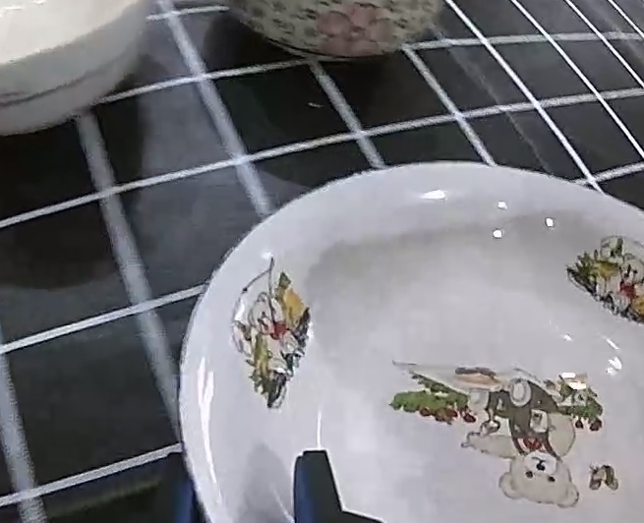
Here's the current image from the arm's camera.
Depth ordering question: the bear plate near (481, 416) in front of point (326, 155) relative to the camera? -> yes
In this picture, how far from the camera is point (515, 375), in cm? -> 16.9 cm from the camera.
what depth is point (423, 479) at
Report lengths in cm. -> The camera is 14.9 cm from point (423, 479).
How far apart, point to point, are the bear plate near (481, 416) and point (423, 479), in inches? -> Estimated: 1.0 in.
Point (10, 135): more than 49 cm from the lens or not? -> no
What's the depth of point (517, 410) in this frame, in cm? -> 16.4 cm.
